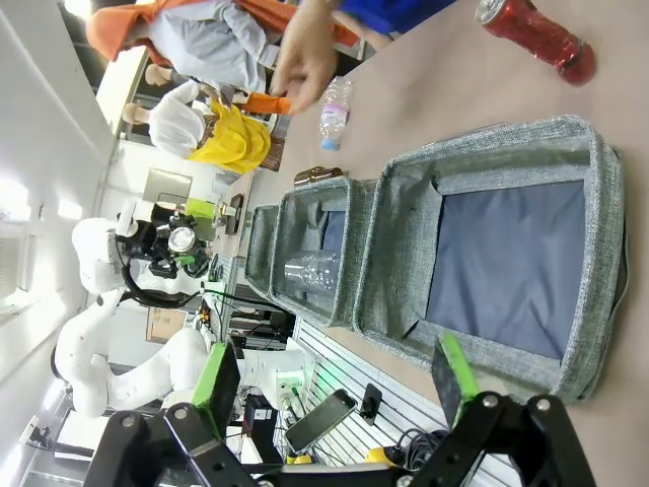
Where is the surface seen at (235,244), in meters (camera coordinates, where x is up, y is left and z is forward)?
(0.043, 0.588, 2.373)

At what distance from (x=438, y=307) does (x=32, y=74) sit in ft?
10.342

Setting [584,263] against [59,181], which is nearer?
[584,263]

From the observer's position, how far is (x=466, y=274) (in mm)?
391

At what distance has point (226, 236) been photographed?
8.646 ft

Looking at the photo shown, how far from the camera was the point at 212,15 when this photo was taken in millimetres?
1041

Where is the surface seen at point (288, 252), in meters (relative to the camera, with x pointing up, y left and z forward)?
(-0.003, 0.076, 0.759)

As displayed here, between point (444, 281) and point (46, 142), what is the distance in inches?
141.98

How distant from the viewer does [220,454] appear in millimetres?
78

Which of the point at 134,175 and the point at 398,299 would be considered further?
the point at 134,175

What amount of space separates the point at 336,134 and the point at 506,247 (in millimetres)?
533

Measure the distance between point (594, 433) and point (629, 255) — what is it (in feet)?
0.490

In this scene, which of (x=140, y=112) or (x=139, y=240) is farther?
(x=140, y=112)

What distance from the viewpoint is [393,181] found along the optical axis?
1.471 ft

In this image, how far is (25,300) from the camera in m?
2.616

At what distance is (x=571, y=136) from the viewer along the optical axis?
0.230m

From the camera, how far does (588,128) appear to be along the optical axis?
20.6cm
